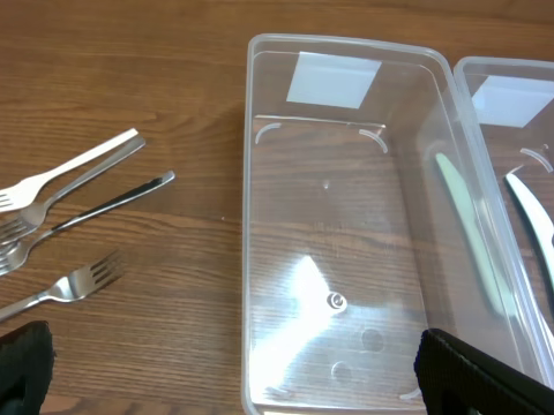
Operator: Horizontally in the frame, is the hand to the right or left of the metal fork seen at (100, 272)? Return JSON.
Robot: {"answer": "right"}
Operator: From the camera's view, to reach the white plastic fork seen at (13, 197), which way must the metal fork seen at (100, 272) travel horizontally? Return JSON.
Robot: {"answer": "left"}
Operator: If we drive the gripper forward 45 centimeters, do the fingertips go past the point where they'd be even with the white plastic fork seen at (13, 197)? Return JSON.
Robot: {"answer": true}
